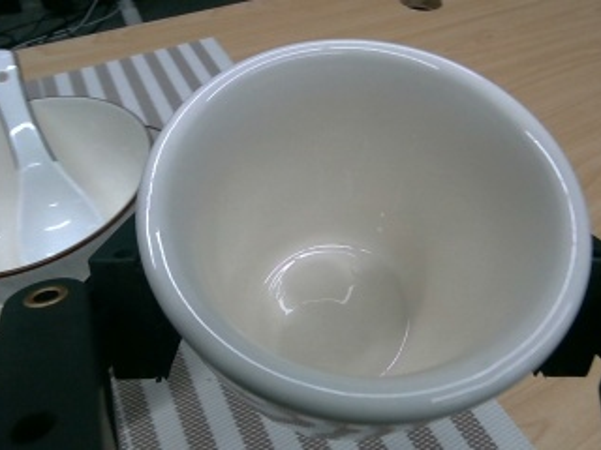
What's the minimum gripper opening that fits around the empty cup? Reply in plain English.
Probably around 8.1 centimeters.
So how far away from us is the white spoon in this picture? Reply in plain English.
21.4 centimeters.
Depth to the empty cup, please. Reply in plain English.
Somewhere near 12.1 centimeters.
